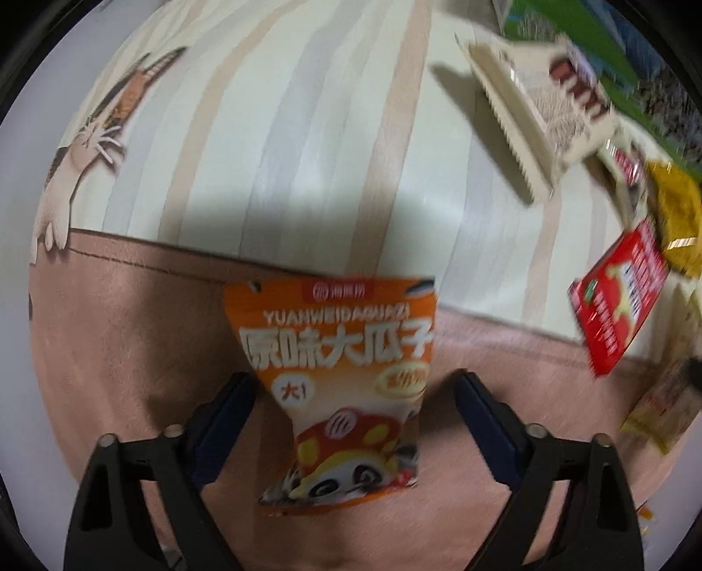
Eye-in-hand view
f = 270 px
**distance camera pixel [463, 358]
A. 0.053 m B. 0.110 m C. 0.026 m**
B. 0.110 m

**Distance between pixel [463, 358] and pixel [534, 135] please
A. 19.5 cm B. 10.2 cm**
B. 10.2 cm

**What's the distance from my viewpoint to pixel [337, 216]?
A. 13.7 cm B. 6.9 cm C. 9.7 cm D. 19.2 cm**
C. 9.7 cm

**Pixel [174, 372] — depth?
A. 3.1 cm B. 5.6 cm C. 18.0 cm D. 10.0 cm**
D. 10.0 cm

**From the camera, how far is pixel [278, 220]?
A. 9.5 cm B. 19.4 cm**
A. 9.5 cm

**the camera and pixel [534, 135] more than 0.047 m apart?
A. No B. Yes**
B. Yes

